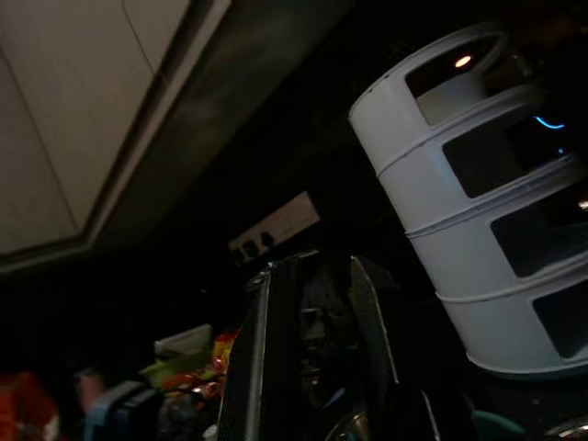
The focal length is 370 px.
Operator: what depth is the surface at 17,132 at
Answer in centimeters.
Robot: 112.5 cm
Operator: what is distance between the surface at 17,132 and the surface at 208,38
Answer in centimeters.
Robot: 96.7 cm
Operator: does the surface at 38,253 exceed 200 cm in distance from the camera
Robot: no
Operator: Which of the surface at 63,115 and the surface at 208,38 is at the greater distance from the camera?
Robot: the surface at 63,115
Operator: Is the surface at 514,204 nearer the camera than the surface at 101,88 is?
Robot: yes
Operator: What is the distance between the camera and the surface at 440,229, in centimeters?
Robot: 47.5 cm
Operator: What is the direct line distance between the surface at 63,115 and the surface at 440,229, in centimeters?
Robot: 94.7 cm
